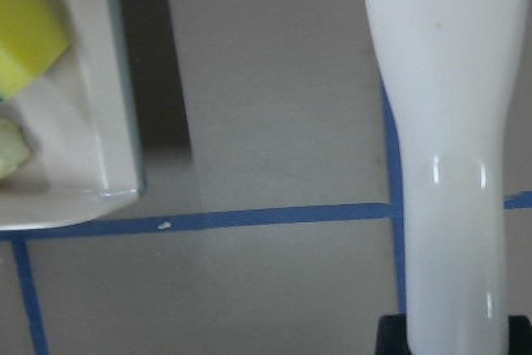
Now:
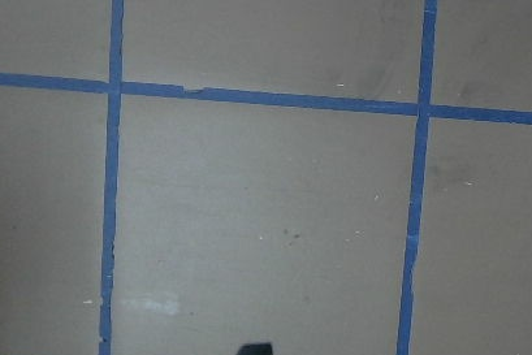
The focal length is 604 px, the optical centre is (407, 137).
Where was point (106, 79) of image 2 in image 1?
[387, 200]
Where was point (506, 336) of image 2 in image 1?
out of view
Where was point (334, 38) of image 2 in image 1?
out of view
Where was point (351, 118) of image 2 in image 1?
out of view
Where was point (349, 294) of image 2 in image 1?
out of view
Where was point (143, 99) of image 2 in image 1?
hidden
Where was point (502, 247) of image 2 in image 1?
out of view
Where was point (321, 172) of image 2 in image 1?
out of view
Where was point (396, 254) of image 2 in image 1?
out of view
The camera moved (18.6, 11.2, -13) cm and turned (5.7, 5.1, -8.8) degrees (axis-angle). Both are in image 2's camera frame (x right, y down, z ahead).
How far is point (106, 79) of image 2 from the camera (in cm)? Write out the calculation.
Same point in image 1: (387, 200)
Lens distortion: small
Without the rotation = (387, 200) rotated by (-5.7, -5.1, 8.8) degrees = (318, 254)
Disparity in x = 318 − 106 = 212 px
Pixels from centre = 318 − 407 = -89 px
Depth = (focal length × move right − pixels from centre × move ahead) ÷ disparity = (604 × 18.6 − (-89) × (-13)) ÷ 212 = (11234.4 − 1157) ÷ 212 = 10077.4 ÷ 212 = 47.5 cm
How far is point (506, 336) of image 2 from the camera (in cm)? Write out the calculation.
Same point in image 1: out of view, so can't triangulate
Estimated depth ≈ 49.3 cm
